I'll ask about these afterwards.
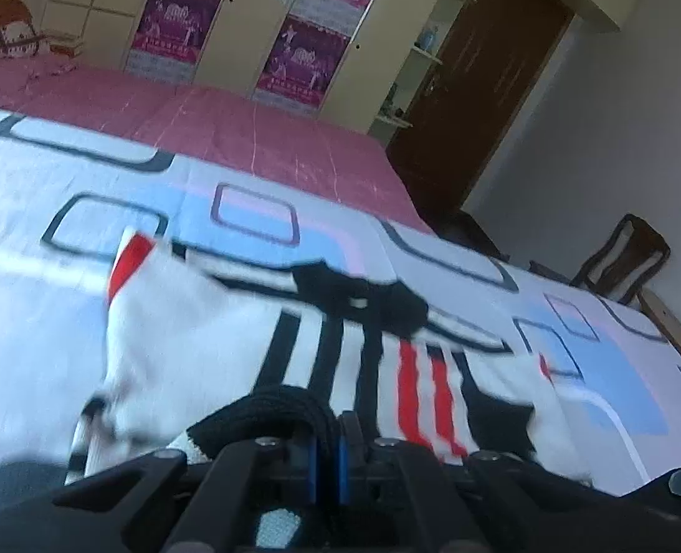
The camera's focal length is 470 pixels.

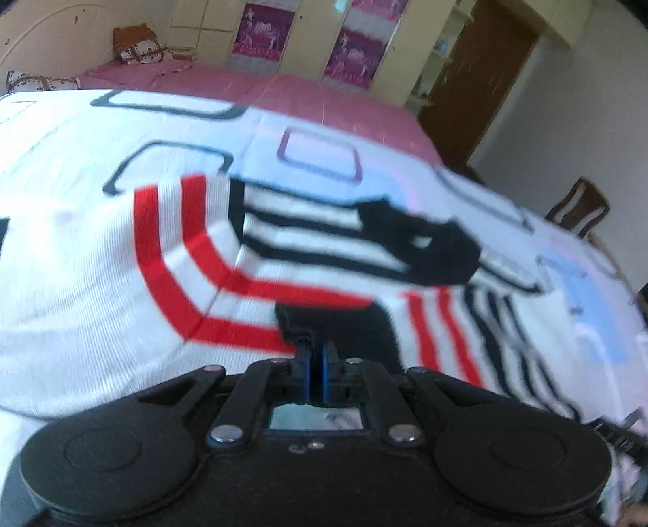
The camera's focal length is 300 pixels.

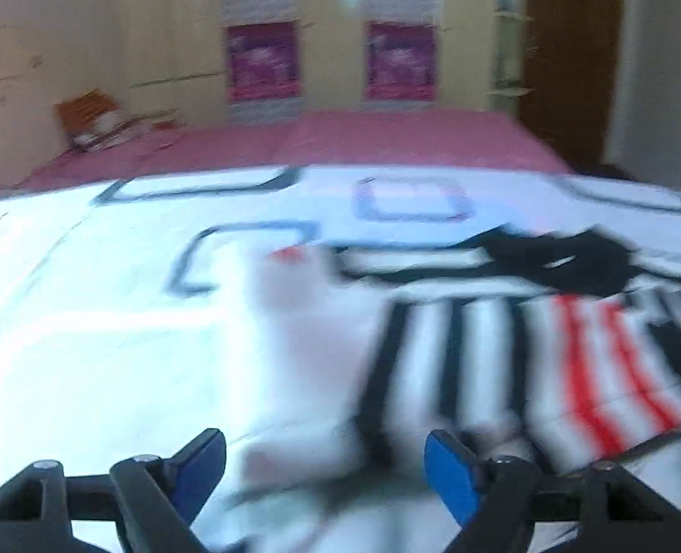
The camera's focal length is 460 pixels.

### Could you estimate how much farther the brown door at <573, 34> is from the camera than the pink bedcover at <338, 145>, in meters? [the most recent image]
1.15

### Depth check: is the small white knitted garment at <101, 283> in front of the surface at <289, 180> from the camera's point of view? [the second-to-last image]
Yes

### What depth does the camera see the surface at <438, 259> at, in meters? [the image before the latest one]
0.28

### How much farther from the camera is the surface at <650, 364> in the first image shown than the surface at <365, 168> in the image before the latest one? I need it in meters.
0.38

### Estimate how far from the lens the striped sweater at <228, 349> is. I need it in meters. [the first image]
0.32

